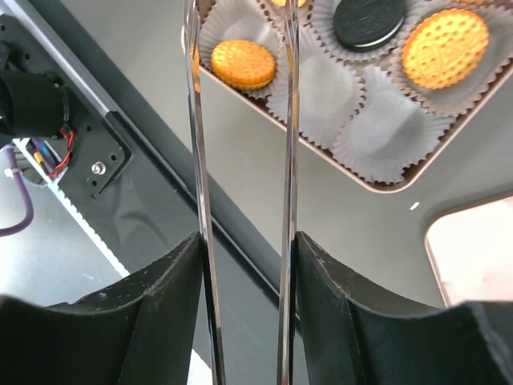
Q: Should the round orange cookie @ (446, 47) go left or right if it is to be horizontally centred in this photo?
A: left
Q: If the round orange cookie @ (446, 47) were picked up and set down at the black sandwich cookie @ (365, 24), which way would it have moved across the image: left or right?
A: left
